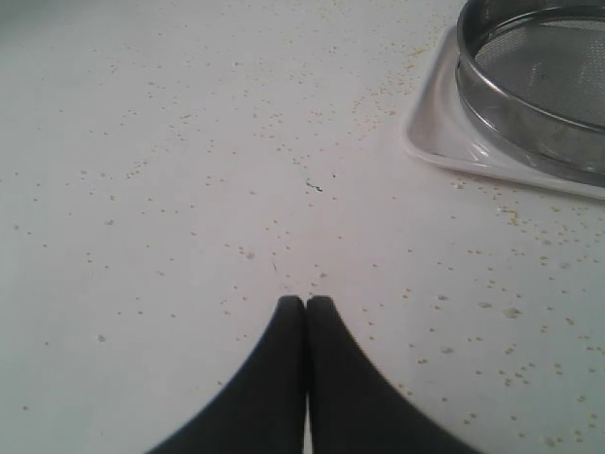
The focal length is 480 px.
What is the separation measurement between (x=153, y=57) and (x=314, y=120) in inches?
7.52

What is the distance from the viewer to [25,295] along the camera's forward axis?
0.287 m

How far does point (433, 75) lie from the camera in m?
0.376

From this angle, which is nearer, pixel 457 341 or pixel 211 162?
pixel 457 341

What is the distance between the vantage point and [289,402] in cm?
7.4

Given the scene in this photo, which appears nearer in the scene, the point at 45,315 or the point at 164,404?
the point at 164,404

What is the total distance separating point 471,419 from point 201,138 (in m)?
0.263

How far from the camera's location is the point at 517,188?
310 mm

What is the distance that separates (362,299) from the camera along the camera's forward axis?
26.7 centimetres

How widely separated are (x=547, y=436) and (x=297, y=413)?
0.620 feet

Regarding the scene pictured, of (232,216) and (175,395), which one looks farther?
(232,216)

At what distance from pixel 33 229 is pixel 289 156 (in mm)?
180

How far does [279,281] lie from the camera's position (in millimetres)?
278

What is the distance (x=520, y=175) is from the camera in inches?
11.82

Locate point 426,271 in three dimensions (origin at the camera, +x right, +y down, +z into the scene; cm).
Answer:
(7.0, 2.5, 27.5)

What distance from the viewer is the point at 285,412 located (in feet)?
0.234

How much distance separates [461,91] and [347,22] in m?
0.175

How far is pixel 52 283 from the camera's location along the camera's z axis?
0.291 metres

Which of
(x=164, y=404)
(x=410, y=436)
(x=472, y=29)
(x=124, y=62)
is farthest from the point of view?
(x=124, y=62)

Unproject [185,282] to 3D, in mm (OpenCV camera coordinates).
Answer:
(-69, 32, 284)

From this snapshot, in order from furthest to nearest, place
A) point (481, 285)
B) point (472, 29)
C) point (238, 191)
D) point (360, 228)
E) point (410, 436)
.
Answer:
point (472, 29)
point (238, 191)
point (360, 228)
point (481, 285)
point (410, 436)

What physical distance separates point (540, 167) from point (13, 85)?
1.488 feet

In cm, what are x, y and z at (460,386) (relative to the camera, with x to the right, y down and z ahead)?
(7.4, 7.5, 23.3)
